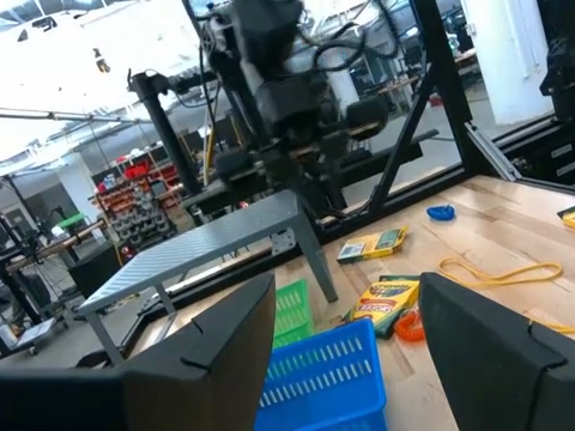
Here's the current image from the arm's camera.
Horizontally in the frame, is the hand to the right or left of the green basket at (294, 304)? Answer: right
In this gripper-camera shot, is the blue basket at (324, 394) positioned more than 700mm from the fingertips, measured point to point? Answer: no
Looking at this image, if the gripper moves 180mm forward, will the fingertips travel beyond the green basket at (294, 304)? Answer: no
